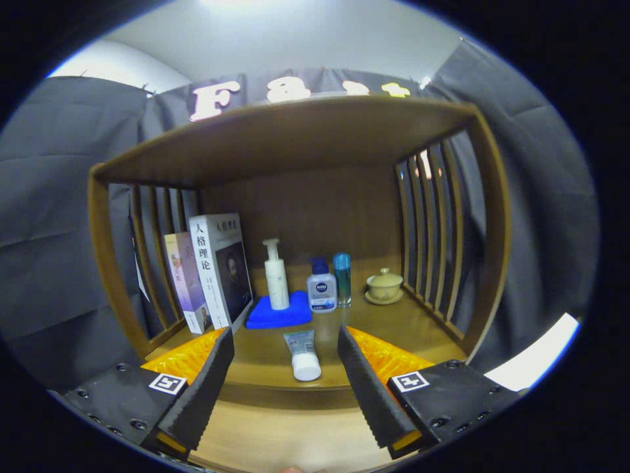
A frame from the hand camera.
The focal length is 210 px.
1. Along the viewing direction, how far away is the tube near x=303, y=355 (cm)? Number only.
25.2
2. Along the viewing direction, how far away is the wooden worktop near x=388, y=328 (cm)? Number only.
34.8
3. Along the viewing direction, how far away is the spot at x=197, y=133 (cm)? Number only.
19.9
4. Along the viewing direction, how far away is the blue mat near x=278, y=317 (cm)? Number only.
39.2
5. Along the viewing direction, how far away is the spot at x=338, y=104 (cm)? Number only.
18.9
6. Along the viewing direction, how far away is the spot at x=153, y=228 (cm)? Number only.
33.8
